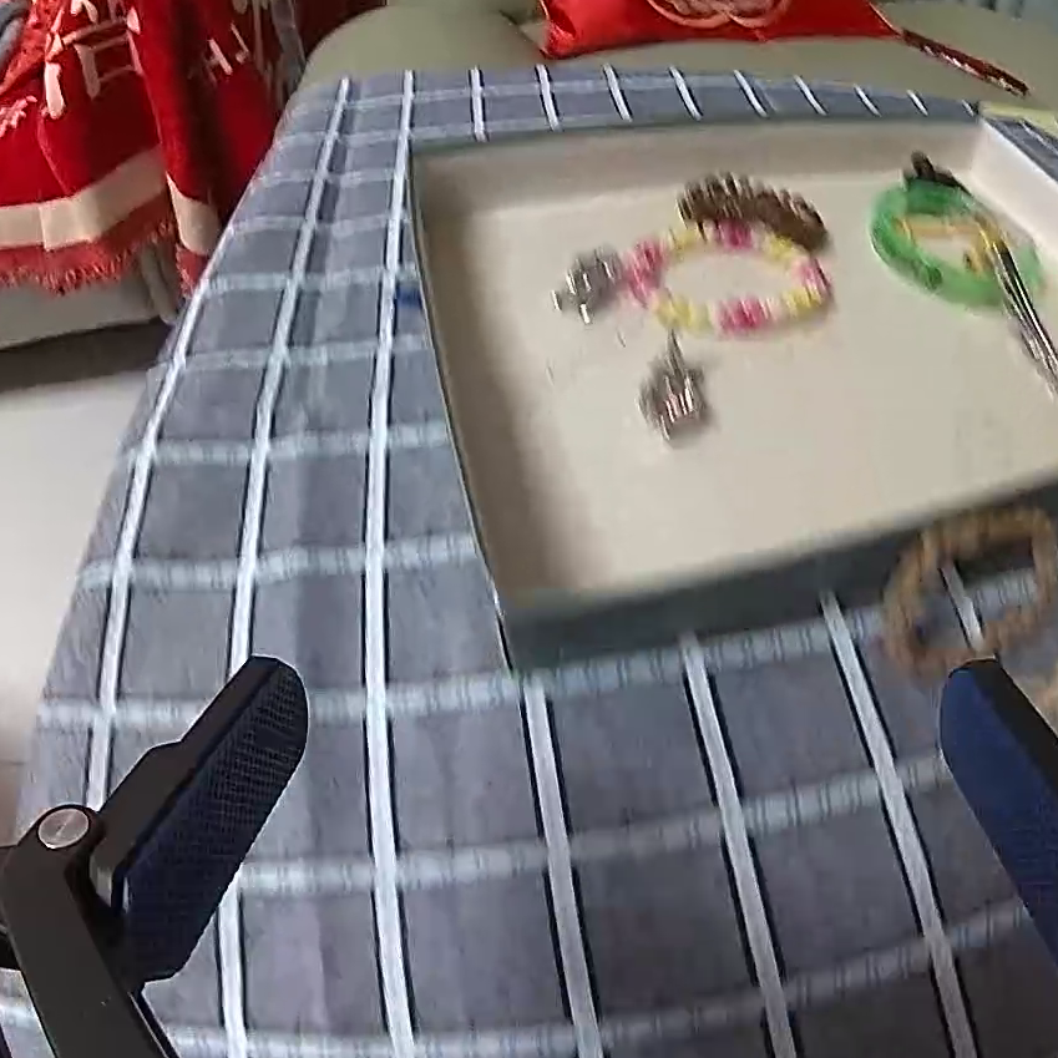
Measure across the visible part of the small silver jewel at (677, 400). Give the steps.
True size ≈ 2.6 cm
Endpoints: (651, 365), (699, 429)
Size in the image = √((699 − 651)² + (429 − 365)²) = 80 px
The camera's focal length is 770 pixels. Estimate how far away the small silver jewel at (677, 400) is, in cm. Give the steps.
Depth = focal length × true size / size in the image = 770 × 2.6 / 80 = 25.0 cm
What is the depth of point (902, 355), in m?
0.258
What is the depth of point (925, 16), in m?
0.871
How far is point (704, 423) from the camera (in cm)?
23.2
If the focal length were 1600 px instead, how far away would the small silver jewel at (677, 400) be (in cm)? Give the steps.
Depth = focal length × true size / size in the image = 1600 × 2.6 / 80 = 52.0 cm
